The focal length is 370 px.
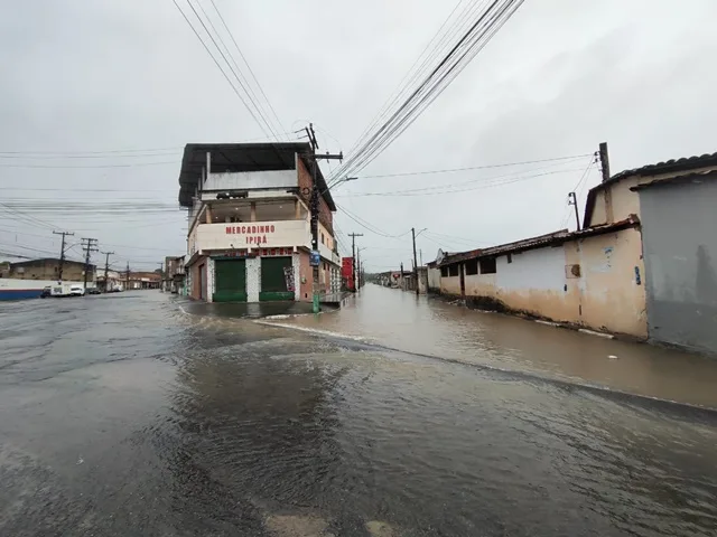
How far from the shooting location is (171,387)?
216 inches

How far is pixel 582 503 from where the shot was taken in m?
2.63

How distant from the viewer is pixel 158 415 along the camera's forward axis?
172 inches

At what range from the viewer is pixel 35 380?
591 cm

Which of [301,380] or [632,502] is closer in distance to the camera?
[632,502]

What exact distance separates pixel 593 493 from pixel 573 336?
8173 millimetres

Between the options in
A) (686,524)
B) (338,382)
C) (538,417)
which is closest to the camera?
(686,524)

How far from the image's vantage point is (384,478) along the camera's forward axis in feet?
9.70

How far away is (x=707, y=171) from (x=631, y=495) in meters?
7.31

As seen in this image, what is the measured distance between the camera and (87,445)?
355 cm

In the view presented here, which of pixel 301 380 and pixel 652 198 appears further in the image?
pixel 652 198

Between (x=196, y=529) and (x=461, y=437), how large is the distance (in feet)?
8.17

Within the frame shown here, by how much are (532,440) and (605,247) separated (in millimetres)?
8066

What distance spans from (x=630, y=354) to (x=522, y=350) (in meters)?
2.00

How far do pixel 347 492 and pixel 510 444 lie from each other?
70.1 inches

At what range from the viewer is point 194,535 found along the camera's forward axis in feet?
7.46

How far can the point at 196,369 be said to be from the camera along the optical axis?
21.5ft

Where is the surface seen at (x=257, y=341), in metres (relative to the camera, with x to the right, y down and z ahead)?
(-2.57, 1.86, 9.35)

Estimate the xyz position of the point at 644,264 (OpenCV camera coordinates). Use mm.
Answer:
(6450, -88, 8328)

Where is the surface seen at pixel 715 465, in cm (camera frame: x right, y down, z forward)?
(313, 174, 324)

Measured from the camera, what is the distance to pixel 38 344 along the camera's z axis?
9422mm

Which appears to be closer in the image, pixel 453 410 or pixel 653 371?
pixel 453 410

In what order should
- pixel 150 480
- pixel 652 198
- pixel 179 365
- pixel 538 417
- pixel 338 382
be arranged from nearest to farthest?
pixel 150 480, pixel 538 417, pixel 338 382, pixel 179 365, pixel 652 198
